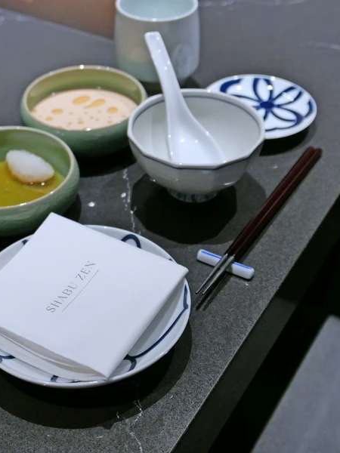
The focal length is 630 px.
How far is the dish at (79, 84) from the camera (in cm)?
63.2
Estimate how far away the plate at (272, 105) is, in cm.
66.1
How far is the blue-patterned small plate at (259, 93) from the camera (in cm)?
66.1
